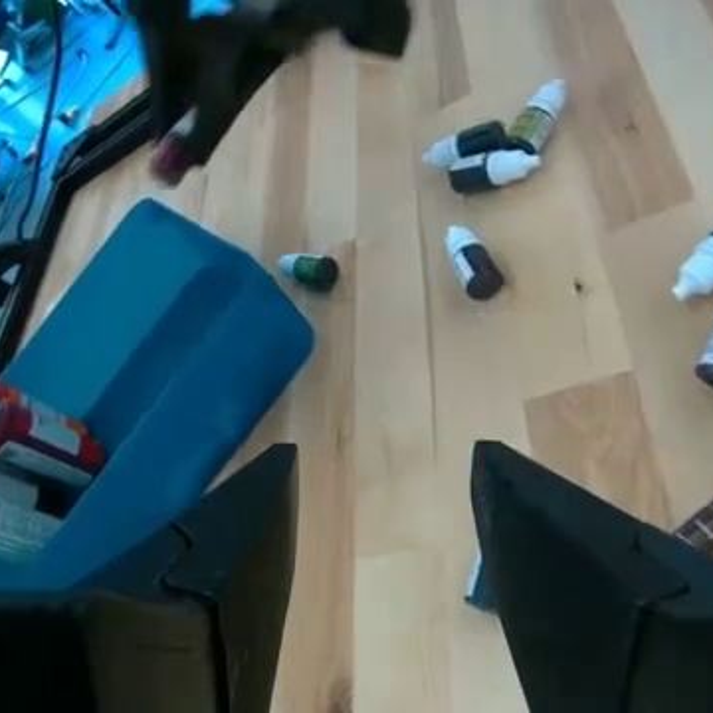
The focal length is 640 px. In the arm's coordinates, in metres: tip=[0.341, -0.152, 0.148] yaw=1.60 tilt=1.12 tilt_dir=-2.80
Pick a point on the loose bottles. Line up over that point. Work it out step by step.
Loose bottles: at (486, 159)
Going straight down, the gripper lands at: (612, 666)
Offset right in the image ≈ 0.007 m (as if seen from straight overhead; perspective puts the point's pixel left of the landing spot)
Offset up in the image ≈ 0.244 m
Image right, in the arm's axes = (cos(yaw), sin(yaw)) = (cos(1.60), sin(1.60)) = (-0.029, 1.000)
Image up, in the arm's axes = (-sin(yaw), cos(yaw)) = (-1.000, -0.029)
Move = offset right × image right + offset up × image up = 0.007 × (-0.029, 1.000) + 0.244 × (-1.000, -0.029) = (-0.244, 0.000) m
Target = tip + move = (0.341, -0.152) + (-0.244, 0.000) = (0.097, -0.152) m
Distance to move = √((-0.244)² + 0.000²) = 0.244 m
Lined up before the move (within 0.02 m)? 0.244 ≥ 0.02, so no
